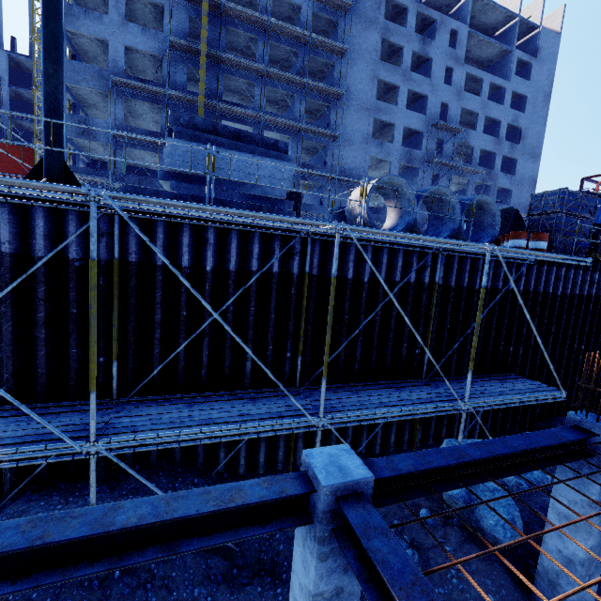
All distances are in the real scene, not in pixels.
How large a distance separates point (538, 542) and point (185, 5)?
3913 cm

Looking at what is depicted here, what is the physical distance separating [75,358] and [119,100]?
28259 mm

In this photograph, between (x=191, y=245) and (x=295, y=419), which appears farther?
(x=191, y=245)

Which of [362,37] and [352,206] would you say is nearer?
[352,206]

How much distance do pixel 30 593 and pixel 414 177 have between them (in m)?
42.1

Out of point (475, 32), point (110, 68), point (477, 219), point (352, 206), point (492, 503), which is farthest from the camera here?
point (475, 32)

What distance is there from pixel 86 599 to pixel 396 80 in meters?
43.1

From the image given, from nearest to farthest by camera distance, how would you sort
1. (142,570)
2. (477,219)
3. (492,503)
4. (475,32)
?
(142,570) → (492,503) → (477,219) → (475,32)

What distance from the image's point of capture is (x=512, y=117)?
39594mm

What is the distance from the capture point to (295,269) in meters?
7.27

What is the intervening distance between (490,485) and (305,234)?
7261 millimetres

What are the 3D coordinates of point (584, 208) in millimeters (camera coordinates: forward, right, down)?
(11945, 11292, -3640)

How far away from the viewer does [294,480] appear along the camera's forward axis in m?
3.28

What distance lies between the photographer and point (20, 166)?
4041 centimetres

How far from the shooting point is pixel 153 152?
1041 inches

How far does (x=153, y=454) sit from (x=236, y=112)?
29.4m

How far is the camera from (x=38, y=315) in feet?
18.6

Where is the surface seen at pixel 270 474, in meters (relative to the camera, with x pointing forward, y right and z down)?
(7.68, -0.76, 4.45)

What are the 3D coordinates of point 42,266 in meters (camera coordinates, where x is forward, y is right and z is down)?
(5.59, -4.80, -0.64)

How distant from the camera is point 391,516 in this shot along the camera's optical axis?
675 cm

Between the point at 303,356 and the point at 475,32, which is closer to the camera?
the point at 303,356

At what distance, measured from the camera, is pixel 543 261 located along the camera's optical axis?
10.3 m

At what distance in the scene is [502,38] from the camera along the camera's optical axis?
3972 cm
